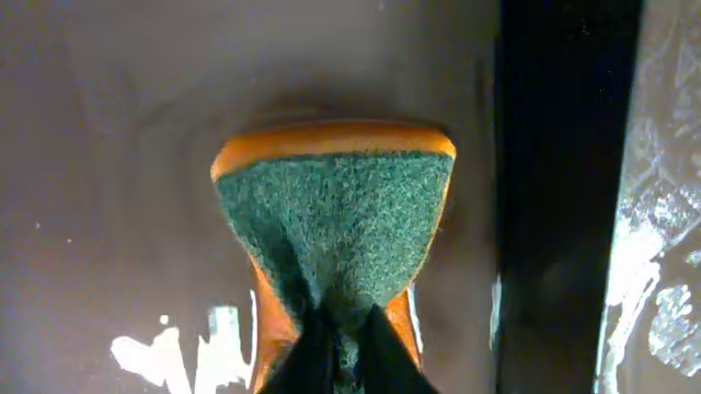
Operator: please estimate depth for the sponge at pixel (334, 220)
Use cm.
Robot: 8.4
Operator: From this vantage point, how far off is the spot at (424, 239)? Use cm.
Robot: 9.2
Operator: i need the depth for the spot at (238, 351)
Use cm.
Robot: 11.8
